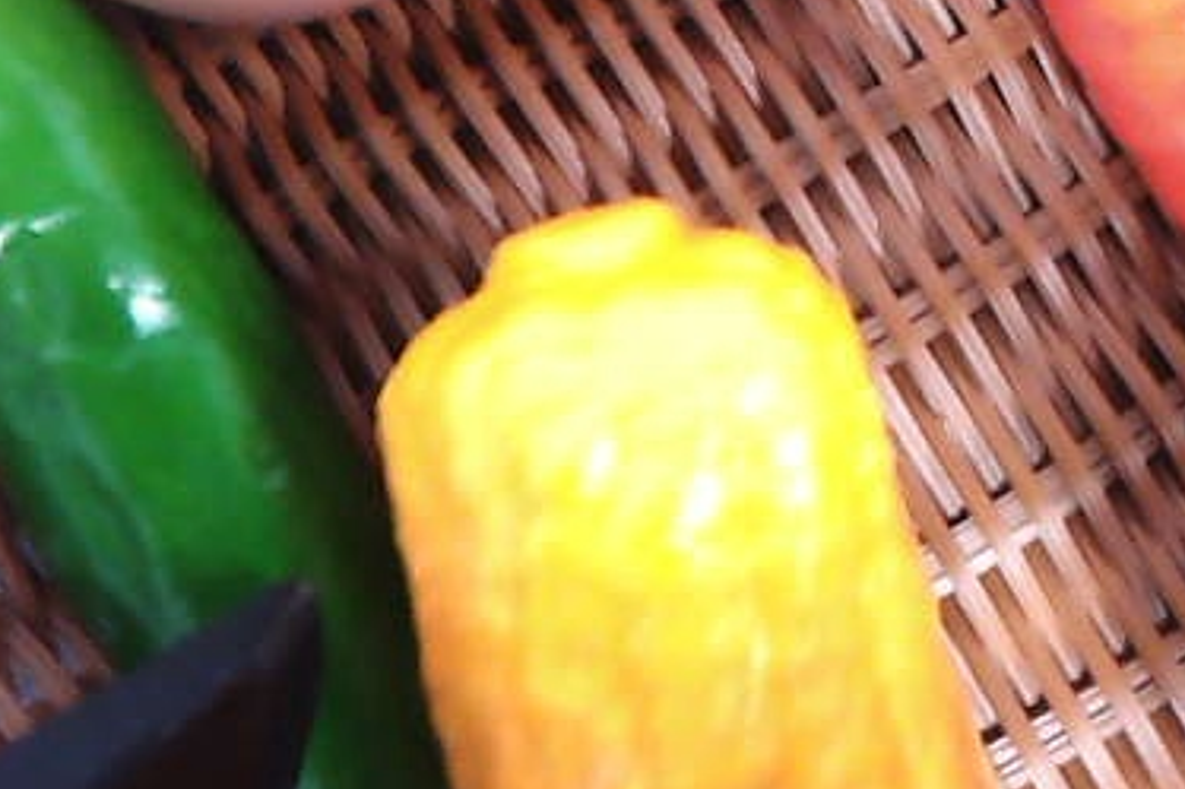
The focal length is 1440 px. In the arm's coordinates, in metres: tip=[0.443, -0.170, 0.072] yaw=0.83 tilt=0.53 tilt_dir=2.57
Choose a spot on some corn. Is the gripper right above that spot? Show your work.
Corn: at (698, 625)
Spot straight below the gripper: (779, 610)
Error right in the picture ≈ -0.005 m
Error up in the picture ≈ 0.001 m
Picture right, in the arm's axes = (cos(yaw), sin(yaw)) = (cos(0.83), sin(0.83)) = (0.675, 0.738)
Picture up, in the arm's axes = (-sin(yaw), cos(yaw)) = (-0.738, 0.675)
Move = error right × picture right + error up × picture up = -0.005 × (0.675, 0.738) + 0.001 × (-0.738, 0.675) = (-0.004, -0.003) m
Goal = tip + move = (0.443, -0.170) + (-0.004, -0.003) = (0.439, -0.173) m
Length of the move = √((-0.004)² + (-0.003)²) = 0.005 m
Lined up (within 0.02 m)? 0.005 < 0.02, so yes
